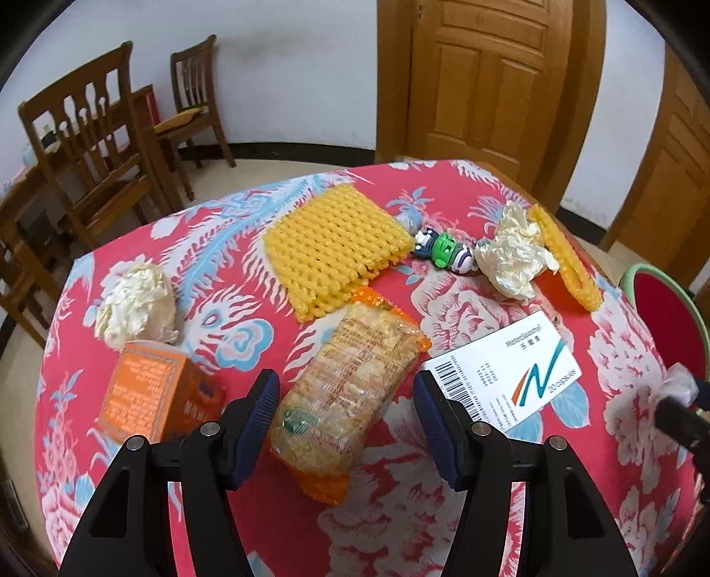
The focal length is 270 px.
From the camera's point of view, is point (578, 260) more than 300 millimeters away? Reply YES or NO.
NO
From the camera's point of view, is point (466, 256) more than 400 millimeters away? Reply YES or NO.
NO
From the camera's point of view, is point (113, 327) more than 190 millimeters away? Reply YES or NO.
NO
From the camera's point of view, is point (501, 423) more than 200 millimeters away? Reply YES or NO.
NO
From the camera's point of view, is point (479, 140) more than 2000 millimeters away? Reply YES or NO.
NO
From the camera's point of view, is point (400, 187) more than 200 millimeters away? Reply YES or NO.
YES
